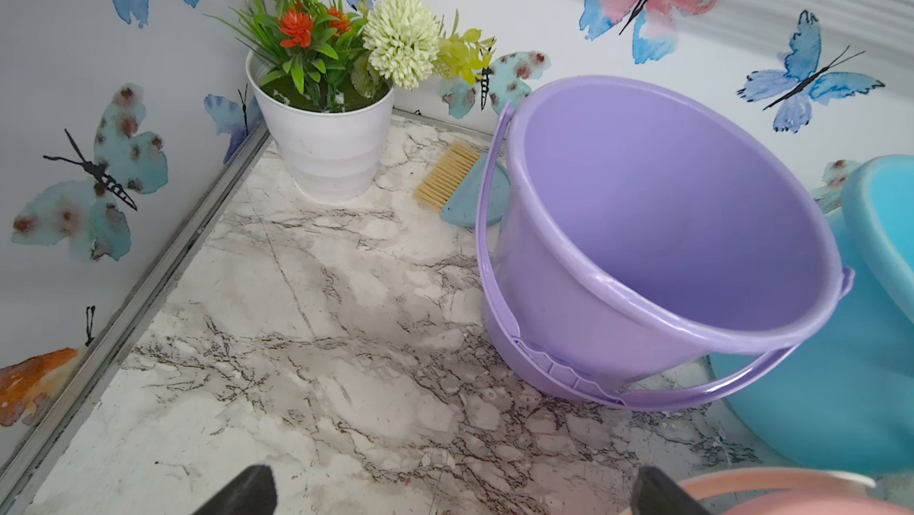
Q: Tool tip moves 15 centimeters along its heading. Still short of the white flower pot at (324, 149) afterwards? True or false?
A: true
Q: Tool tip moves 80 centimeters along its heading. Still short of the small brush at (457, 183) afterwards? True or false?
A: false
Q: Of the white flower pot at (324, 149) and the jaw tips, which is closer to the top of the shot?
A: the white flower pot at (324, 149)
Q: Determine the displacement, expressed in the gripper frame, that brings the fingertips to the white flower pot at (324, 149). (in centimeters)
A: left 11.0 centimeters, up 3.2 centimeters, forward 27.7 centimeters
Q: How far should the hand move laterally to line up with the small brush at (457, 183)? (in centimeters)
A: right 1.2 centimeters
